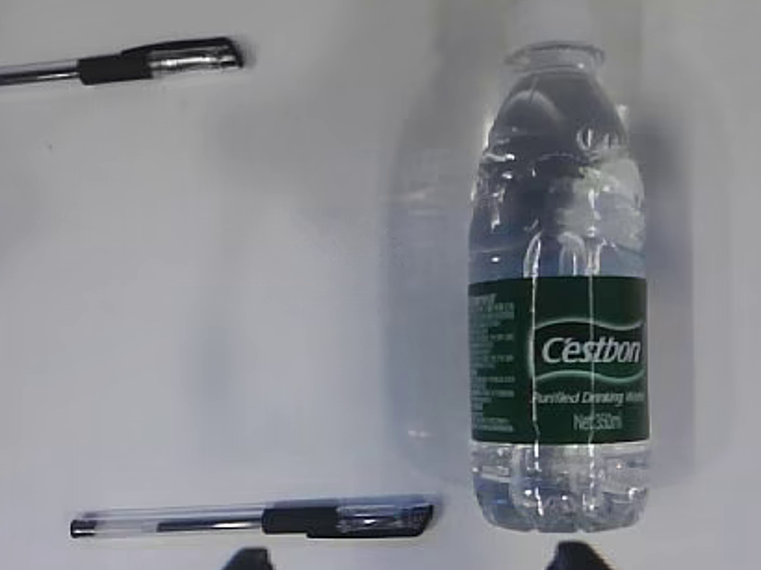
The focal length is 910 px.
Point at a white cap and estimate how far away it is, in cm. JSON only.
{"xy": [550, 17], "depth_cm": 29.9}
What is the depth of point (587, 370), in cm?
28.5
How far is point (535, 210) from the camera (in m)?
0.289
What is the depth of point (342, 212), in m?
0.357
